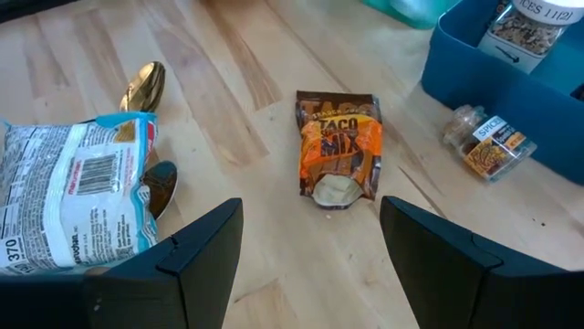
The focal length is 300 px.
If a detector's box slid from the white-capped jar onto the packet at column 338, row 117 by mistake, did it slide left or right? -> left
If the picture were mirrored horizontally, on which side of the white-capped jar would the packet at column 338, row 117 show up, left or right? -> right
If objects in the photo were listed from top to bottom, which of the white-capped jar or the packet at column 338, row 117 would come earlier? -> the white-capped jar
